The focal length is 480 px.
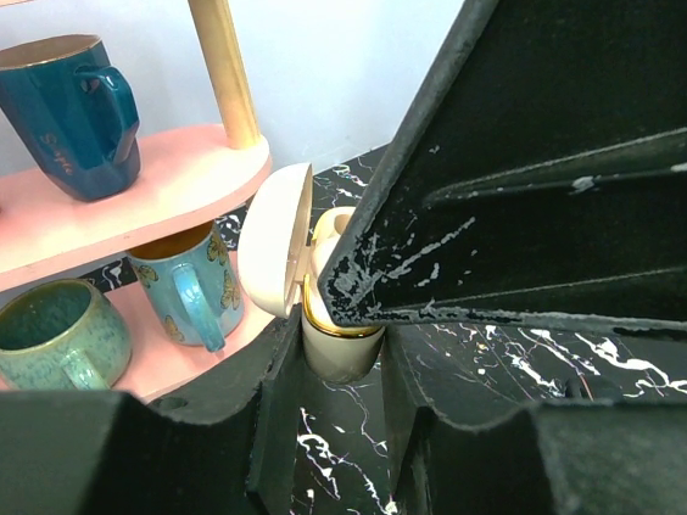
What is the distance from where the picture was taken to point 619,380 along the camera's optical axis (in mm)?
419

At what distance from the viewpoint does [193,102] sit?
24.53 inches

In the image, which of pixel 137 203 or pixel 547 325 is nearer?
pixel 547 325

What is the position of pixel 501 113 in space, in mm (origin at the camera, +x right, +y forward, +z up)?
(23, 70, 21)

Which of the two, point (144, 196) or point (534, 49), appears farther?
point (144, 196)

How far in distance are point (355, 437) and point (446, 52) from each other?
0.389 metres

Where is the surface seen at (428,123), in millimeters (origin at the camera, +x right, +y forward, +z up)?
(13, 73, 21)

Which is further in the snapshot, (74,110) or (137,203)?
(137,203)

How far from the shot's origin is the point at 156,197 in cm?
38.2

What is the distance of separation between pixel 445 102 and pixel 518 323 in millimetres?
39

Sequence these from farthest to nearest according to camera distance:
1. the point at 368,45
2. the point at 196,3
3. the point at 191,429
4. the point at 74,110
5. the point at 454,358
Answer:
the point at 368,45
the point at 454,358
the point at 196,3
the point at 74,110
the point at 191,429

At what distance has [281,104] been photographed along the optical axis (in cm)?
69.3

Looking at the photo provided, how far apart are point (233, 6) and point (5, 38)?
0.822 feet

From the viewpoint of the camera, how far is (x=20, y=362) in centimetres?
38.0

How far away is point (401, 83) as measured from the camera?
2.622 ft

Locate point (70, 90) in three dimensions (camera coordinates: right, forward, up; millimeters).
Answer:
(-188, 325, 115)

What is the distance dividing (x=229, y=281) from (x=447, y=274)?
0.395m

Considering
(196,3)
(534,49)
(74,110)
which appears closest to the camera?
(534,49)

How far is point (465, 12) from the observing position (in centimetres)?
6.2

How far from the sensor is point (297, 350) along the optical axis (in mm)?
116

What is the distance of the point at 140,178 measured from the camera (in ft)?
1.354

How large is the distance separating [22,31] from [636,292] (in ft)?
2.025
